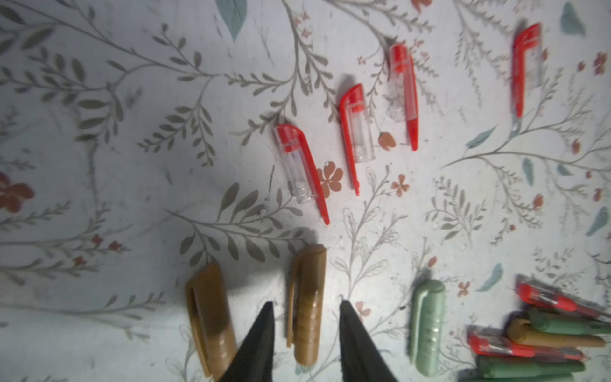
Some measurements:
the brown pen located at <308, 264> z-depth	4 inches
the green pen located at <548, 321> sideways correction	7 inches right
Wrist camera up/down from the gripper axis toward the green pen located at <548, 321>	down
